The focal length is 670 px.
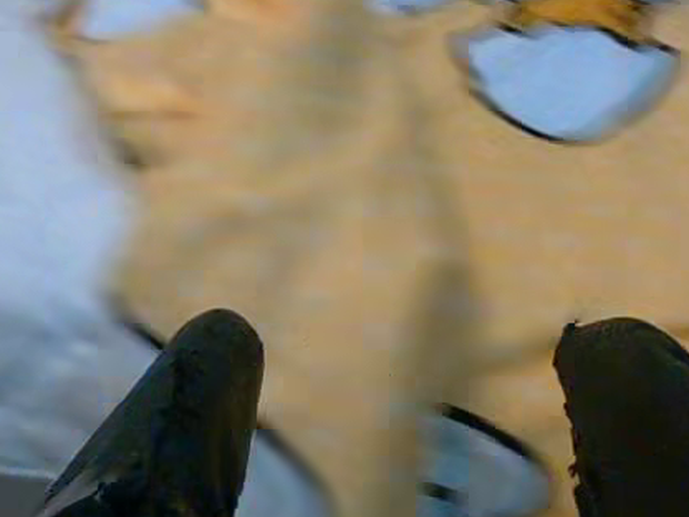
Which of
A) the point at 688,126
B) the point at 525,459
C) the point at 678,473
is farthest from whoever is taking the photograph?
the point at 688,126

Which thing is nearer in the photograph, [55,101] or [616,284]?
[616,284]

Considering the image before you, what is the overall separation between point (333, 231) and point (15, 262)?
0.686ft

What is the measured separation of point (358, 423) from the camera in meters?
0.255

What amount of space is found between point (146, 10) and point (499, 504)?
1.248 ft

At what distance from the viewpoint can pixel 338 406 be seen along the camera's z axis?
25.6 centimetres

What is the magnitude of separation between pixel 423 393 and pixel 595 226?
0.425 ft

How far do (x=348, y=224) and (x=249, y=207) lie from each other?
0.141 ft

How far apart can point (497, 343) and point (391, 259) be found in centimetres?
6.1

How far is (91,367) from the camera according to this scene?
14.37 inches

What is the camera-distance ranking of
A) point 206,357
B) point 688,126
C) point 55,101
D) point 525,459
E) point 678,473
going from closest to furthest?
point 678,473 < point 206,357 < point 525,459 < point 688,126 < point 55,101

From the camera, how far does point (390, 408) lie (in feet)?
0.852

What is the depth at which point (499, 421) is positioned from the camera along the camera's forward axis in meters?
0.285

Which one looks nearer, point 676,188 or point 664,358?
point 664,358

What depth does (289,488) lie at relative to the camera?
25.2 centimetres

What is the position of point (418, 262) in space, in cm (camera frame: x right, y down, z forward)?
(3.1, 0.2, 28.0)

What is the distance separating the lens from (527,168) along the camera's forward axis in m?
0.361

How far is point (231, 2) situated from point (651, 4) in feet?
0.941

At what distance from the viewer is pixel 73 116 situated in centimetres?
45.9

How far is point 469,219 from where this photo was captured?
1.104 ft

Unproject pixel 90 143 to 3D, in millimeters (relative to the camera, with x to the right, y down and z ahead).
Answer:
(-161, -72, 435)

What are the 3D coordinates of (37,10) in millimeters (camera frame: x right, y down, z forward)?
(-256, -206, 578)

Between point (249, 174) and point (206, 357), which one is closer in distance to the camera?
point (206, 357)
